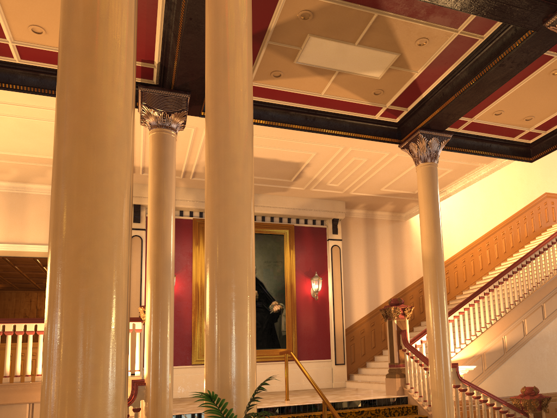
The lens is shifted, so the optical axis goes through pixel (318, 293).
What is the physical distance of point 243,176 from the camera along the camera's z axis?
3.31 meters

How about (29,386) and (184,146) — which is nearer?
(29,386)

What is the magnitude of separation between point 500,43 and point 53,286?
6085 mm

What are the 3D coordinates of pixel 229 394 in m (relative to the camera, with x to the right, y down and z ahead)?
(-0.55, 0.65, 3.05)

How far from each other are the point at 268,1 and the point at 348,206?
7.68 meters

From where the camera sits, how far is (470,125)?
8347 mm

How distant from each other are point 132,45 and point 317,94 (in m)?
5.10

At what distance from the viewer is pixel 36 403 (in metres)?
6.57

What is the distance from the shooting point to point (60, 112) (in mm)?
2211

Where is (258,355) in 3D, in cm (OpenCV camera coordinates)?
(-136, 148, 1132)

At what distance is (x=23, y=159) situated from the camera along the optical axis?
9149mm

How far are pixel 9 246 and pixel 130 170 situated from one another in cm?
945

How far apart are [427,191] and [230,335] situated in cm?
563

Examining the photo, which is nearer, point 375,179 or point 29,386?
point 29,386

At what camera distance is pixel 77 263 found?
2.09 m

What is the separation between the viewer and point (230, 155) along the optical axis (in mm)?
3285

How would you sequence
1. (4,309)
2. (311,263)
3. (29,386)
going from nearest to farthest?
1. (29,386)
2. (311,263)
3. (4,309)

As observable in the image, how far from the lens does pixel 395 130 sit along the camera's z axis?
8.20m

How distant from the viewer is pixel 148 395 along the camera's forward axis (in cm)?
588

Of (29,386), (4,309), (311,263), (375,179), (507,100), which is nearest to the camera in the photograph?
(29,386)

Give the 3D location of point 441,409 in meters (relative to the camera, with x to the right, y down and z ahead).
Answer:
(1.97, 1.80, 7.32)

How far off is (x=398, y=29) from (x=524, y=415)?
622 cm

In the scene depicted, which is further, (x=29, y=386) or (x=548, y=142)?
(x=548, y=142)
